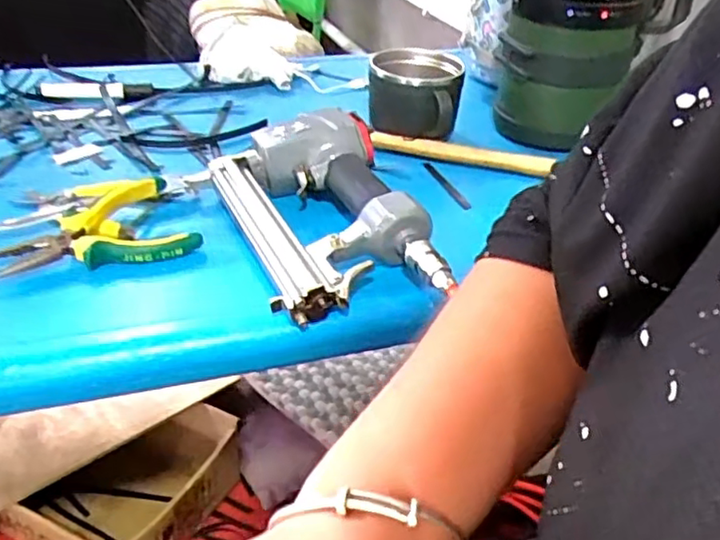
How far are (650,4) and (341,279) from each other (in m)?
0.520

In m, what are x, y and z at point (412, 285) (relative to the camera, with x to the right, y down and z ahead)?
(0.041, 0.012, 0.484)

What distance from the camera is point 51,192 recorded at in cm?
58.2

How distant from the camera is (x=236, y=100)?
80.8cm

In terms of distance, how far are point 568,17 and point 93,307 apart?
0.528 metres

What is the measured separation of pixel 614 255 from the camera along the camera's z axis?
0.232 m

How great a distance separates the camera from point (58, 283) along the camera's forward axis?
48.3 centimetres

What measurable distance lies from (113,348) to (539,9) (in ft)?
1.744

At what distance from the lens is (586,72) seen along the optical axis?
0.670 metres

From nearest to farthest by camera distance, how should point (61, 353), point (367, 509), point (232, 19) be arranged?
point (367, 509) < point (61, 353) < point (232, 19)

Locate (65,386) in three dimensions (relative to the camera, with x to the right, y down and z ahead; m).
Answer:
(-0.191, 0.076, 0.415)

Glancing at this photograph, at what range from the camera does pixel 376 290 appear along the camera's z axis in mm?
485

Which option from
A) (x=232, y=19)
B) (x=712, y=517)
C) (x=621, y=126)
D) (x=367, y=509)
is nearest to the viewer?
(x=712, y=517)

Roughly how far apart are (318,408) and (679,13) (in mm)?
663

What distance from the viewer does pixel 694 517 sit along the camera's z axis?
0.465ft

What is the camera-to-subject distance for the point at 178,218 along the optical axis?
0.574 m

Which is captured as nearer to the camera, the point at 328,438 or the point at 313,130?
the point at 313,130

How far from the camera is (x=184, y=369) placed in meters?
0.434

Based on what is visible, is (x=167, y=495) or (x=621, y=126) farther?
(x=167, y=495)

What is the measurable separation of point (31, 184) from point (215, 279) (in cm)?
23.2

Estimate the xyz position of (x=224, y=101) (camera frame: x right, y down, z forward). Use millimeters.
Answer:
(-171, -213, 806)

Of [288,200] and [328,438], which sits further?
[328,438]

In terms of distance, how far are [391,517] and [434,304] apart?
27.6cm
